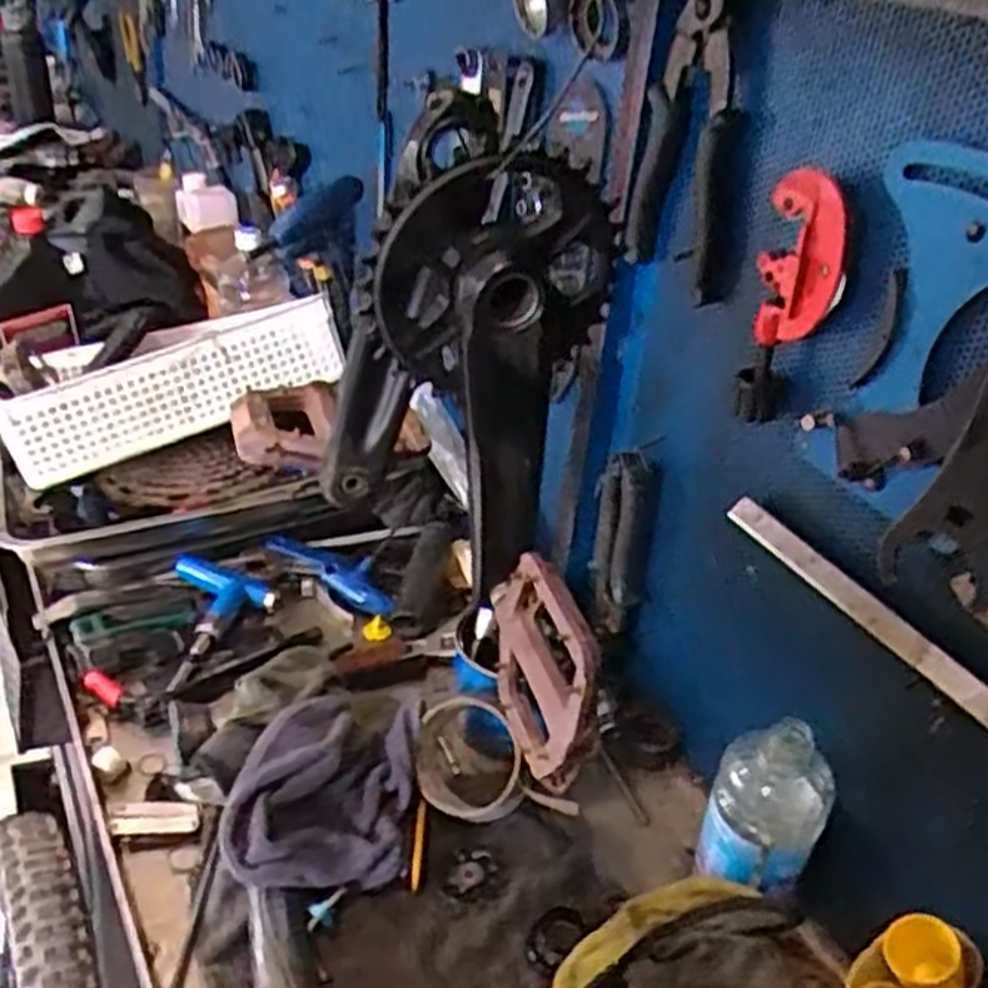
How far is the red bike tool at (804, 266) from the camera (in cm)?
56.1
